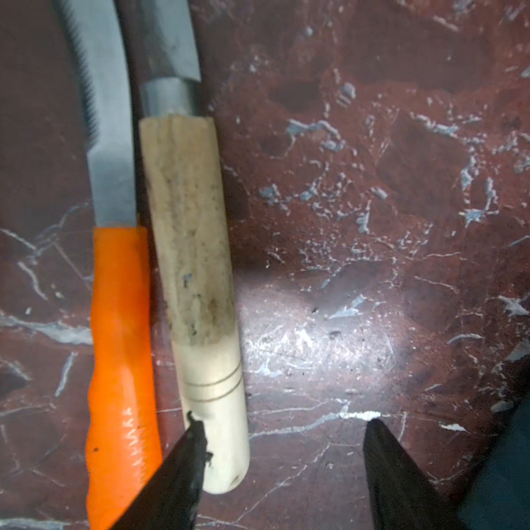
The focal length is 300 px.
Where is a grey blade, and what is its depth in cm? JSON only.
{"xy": [90, 19], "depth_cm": 7.9}
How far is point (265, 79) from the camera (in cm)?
9.4
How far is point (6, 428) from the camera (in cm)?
12.3
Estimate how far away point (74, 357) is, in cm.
11.7
